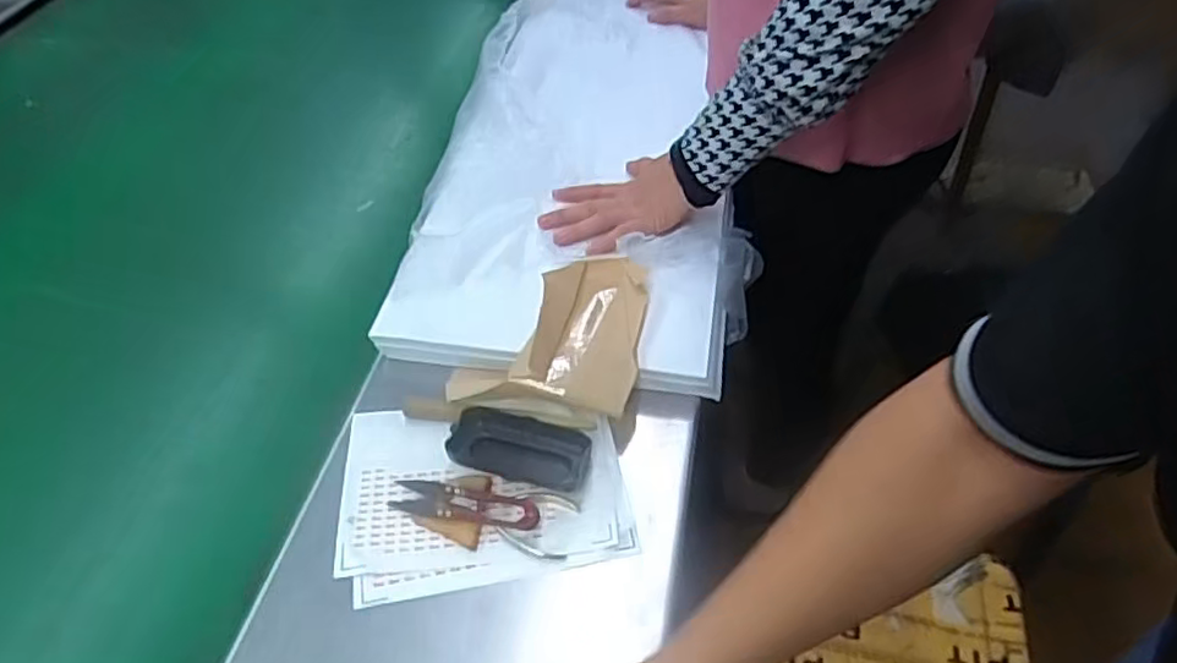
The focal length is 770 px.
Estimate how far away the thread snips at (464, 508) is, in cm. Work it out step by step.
Endpoints: (389, 501), (540, 522)
Actual span ~ 11.6 cm
Apparent span = sqrt((540 - 389)**2 + (522 - 501)**2) = 152 px
Depth = focal length * actual span / apparent span = 770 * 11.6 / 152 = 58.8 cm
